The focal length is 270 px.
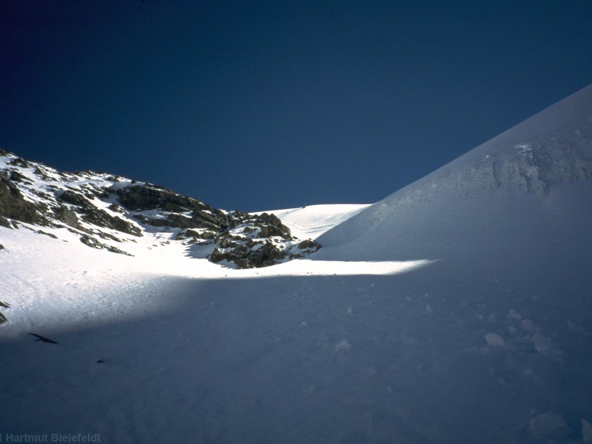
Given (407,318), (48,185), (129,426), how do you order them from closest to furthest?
(129,426)
(407,318)
(48,185)

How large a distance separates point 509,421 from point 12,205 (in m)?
41.1

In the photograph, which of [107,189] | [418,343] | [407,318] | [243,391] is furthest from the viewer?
[107,189]

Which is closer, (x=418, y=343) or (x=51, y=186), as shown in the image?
(x=418, y=343)

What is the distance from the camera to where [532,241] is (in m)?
13.9

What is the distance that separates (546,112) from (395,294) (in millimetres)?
26483

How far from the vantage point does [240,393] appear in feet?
17.3

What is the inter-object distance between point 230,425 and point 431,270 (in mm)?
11887

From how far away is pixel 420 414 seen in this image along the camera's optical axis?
4.25m

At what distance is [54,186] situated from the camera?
62740mm

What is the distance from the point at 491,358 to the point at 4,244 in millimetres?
25608

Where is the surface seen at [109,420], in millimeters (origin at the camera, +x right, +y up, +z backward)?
(-3136, -3351, -4678)

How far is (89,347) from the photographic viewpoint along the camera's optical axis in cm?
755

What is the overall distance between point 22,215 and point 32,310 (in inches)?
1025

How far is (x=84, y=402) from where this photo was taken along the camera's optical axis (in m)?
5.22

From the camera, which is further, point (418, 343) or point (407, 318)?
point (407, 318)

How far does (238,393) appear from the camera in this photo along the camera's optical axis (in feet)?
17.2

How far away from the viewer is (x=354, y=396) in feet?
15.7

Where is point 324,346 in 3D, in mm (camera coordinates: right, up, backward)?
(716, -3070, -6741)

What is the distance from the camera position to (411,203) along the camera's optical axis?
24.8 metres

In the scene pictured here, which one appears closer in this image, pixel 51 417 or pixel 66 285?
pixel 51 417

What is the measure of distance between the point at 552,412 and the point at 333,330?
15.1 ft

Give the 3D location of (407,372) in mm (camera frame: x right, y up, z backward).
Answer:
(2202, -2964, -5344)
